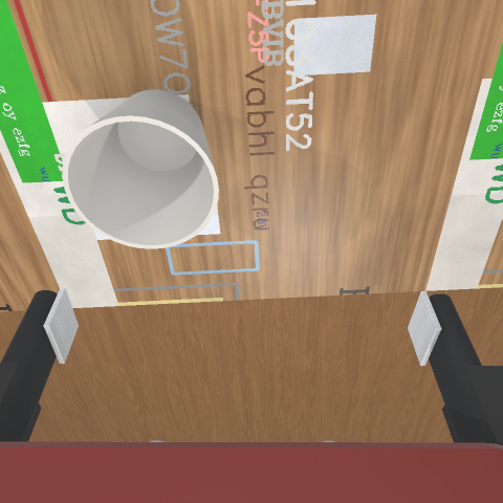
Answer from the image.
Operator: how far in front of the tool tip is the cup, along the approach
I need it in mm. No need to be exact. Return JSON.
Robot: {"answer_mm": 195}
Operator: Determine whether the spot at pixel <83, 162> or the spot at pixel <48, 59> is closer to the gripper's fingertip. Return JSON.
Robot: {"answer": "spot at pixel <83, 162>"}
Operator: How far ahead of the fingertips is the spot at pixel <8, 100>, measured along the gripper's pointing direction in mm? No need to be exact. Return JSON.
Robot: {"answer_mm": 204}
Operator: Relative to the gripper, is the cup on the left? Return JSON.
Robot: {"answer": true}
